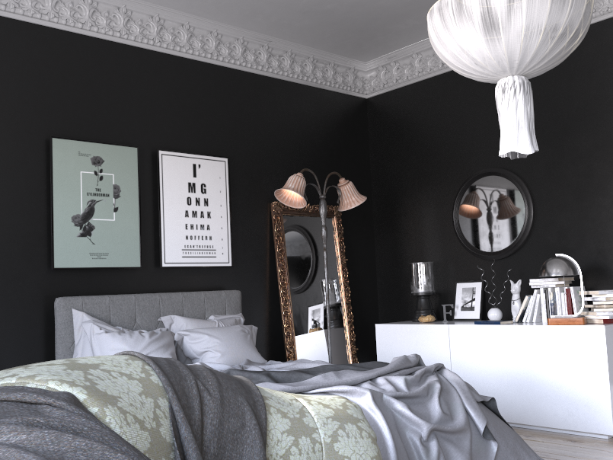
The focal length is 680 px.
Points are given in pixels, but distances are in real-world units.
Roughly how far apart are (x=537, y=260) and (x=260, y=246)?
8.80 ft

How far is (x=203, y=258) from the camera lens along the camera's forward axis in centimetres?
628

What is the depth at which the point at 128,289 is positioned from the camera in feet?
19.0

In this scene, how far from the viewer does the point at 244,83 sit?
22.6ft

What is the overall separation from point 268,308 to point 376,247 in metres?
1.76

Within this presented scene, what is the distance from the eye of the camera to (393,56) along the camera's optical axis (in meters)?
7.70

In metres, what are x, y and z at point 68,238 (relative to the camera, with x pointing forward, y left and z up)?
(5.43, 1.92, -0.07)

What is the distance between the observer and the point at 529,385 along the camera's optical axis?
573 cm

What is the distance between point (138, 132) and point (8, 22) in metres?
1.34

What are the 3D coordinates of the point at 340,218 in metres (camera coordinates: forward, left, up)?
(7.54, -0.38, 0.12)

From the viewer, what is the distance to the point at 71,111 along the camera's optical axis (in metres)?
5.61

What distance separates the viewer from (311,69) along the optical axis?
7439mm

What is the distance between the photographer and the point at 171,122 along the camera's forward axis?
246 inches

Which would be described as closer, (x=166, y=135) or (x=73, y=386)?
(x=73, y=386)

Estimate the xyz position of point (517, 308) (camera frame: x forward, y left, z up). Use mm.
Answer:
(6188, -1925, -720)

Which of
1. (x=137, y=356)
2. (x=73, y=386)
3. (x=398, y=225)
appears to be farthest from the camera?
(x=398, y=225)

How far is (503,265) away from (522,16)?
13.3 ft

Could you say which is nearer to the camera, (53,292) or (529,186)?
(53,292)

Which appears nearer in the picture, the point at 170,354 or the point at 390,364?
the point at 390,364

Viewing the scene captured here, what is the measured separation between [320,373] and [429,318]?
2.85 meters

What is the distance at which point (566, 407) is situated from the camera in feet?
18.0

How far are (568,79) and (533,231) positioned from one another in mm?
1437

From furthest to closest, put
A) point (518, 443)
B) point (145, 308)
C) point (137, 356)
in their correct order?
point (145, 308), point (518, 443), point (137, 356)
